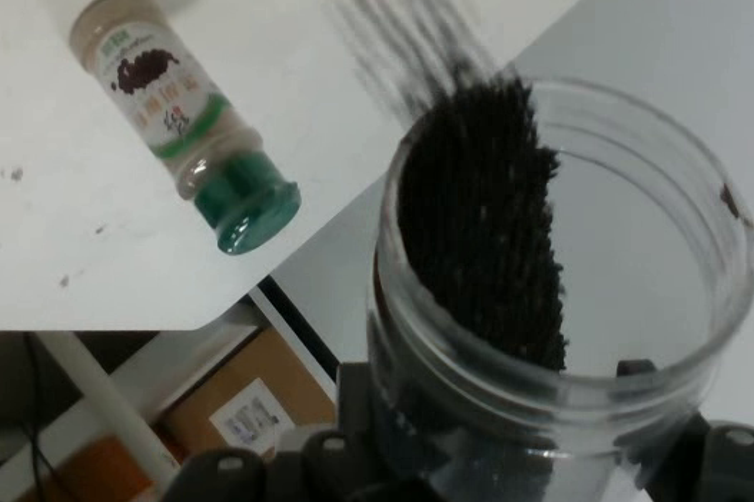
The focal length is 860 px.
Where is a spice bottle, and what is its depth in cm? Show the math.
Pixel: (185, 129)
Edge pixels: (95, 0), (273, 237)
Size in the image = √((273 - 95)² + (237 - 0)²) = 296 px
Real size ≈ 10.8 cm
Depth = focal length · real size / size in the image = 860 · 10.8 / 296 = 31.4 cm
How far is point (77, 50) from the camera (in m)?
0.332
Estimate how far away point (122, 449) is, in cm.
118.3
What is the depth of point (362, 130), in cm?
63.1
